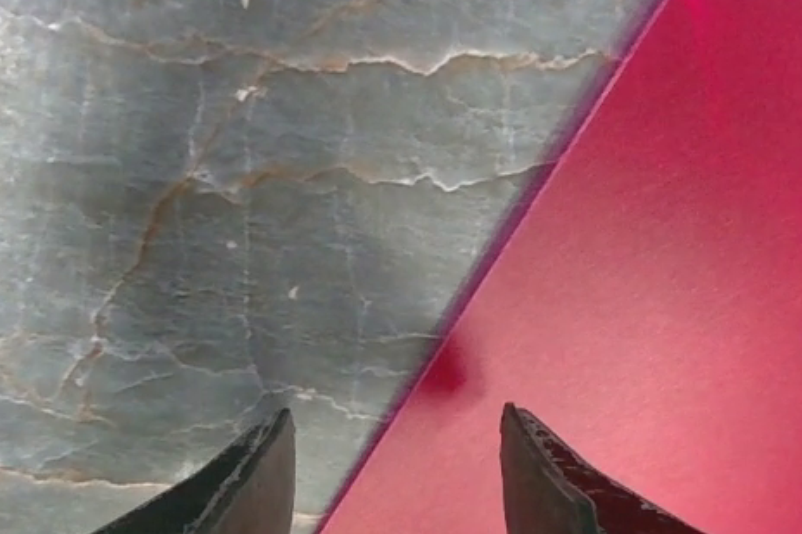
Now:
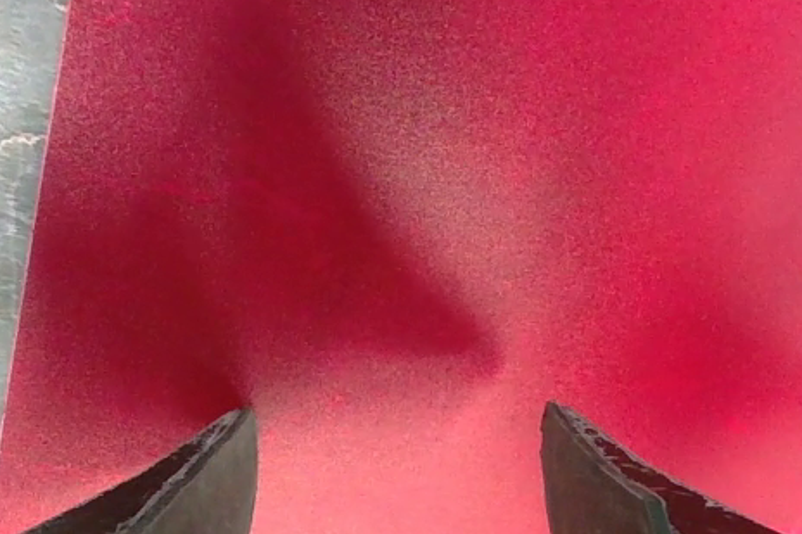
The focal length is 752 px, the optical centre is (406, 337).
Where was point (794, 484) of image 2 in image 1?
out of view
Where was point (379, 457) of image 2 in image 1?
out of view
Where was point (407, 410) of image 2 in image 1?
out of view
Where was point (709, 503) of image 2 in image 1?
on the gripper
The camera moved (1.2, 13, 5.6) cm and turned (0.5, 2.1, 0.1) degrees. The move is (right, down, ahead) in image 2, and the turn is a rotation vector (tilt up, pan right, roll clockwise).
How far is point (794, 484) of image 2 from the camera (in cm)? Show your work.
In image 1: out of view, so can't triangulate
Depth by eye: about 22.6 cm
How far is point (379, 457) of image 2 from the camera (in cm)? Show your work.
In image 1: out of view, so can't triangulate
Depth by eye: about 16.7 cm
